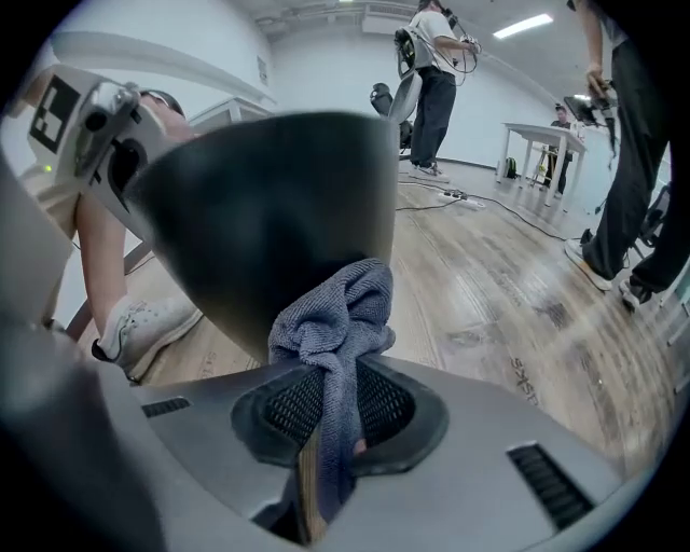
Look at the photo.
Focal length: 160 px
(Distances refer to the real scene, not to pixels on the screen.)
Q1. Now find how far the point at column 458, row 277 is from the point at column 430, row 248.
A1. 12 centimetres

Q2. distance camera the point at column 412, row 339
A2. 23 centimetres

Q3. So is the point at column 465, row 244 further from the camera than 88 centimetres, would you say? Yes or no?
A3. no

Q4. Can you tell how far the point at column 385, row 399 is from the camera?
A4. 7 centimetres

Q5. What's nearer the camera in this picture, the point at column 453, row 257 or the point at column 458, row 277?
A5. the point at column 458, row 277

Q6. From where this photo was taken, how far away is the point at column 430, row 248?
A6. 41 centimetres

